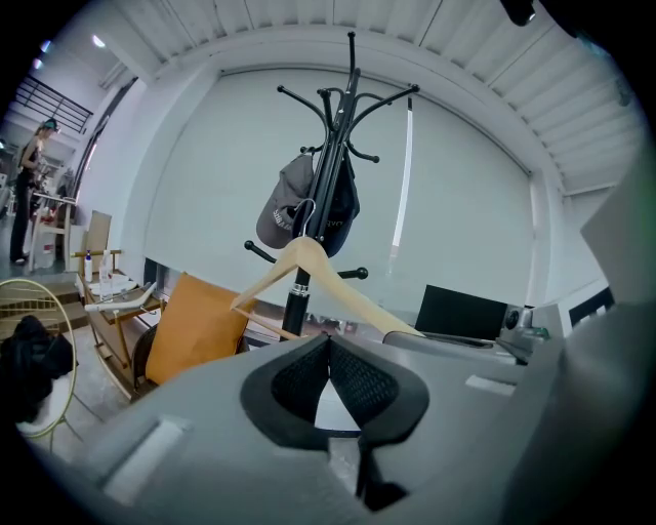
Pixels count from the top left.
What is the Euclidean distance between the surface at column 237, row 139 and the stand at column 326, row 194? Report lengths in meters.
0.96 metres.
I want to know how far the stand at column 326, row 194 is from the camera. Report lengths in meters.
0.33 metres.
What is the distance between the surface at column 228, row 148 and the surface at column 443, row 246, measured point to point? Report lengths in meters.
1.49 metres.
How much distance lies between the surface at column 287, row 254 and the surface at column 434, row 192, point to point? Report lengths in meters.
1.01 metres.
How far off is the surface at column 237, row 139 from whoever took this picture? Report lengths in meters.
0.76 metres.
Find the distance between the surface at column 228, row 148 and the camera. Report lengths in meters.
0.76 metres.
